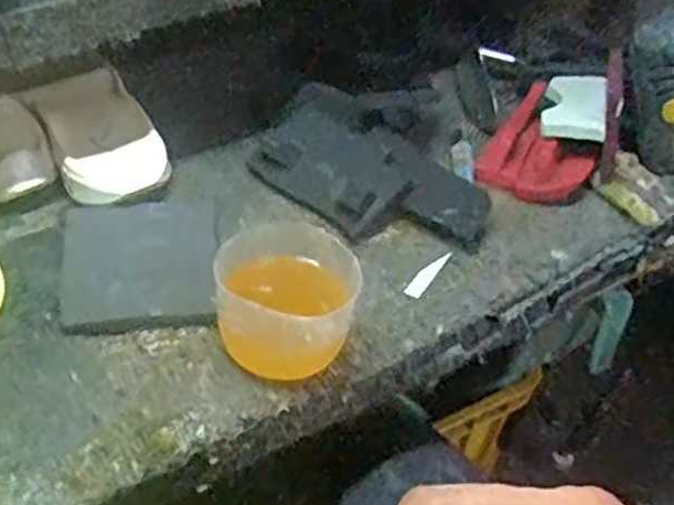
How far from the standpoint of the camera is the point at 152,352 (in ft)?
1.857

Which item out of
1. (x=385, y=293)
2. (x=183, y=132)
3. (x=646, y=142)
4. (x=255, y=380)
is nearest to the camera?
(x=255, y=380)

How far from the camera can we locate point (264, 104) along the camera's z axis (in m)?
0.680

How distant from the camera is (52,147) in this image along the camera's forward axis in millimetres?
669

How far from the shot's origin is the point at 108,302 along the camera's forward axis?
0.577m

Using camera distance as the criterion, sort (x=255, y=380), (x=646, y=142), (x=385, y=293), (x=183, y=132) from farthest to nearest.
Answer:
(x=646, y=142), (x=183, y=132), (x=385, y=293), (x=255, y=380)

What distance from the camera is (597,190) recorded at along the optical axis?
69.9cm

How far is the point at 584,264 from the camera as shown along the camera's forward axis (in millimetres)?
670

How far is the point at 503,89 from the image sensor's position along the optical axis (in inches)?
32.23

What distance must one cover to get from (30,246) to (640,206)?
0.506m

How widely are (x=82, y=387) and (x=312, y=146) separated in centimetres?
27.4

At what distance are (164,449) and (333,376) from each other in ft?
0.434

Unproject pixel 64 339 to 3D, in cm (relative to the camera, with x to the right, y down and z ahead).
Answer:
(-20.3, 6.4, 57.5)

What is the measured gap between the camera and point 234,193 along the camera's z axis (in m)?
0.676

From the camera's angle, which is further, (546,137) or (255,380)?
(546,137)

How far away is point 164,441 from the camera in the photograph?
51.8cm

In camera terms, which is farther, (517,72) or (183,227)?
(517,72)

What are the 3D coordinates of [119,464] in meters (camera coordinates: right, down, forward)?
(-0.143, 0.140, 0.506)

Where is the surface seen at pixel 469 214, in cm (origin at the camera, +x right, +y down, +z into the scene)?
(10.7, -3.0, 65.8)

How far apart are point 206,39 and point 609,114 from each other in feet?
1.097

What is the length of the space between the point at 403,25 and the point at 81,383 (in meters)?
0.416

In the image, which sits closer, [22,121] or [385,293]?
[385,293]

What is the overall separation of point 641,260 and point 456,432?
36.9 centimetres
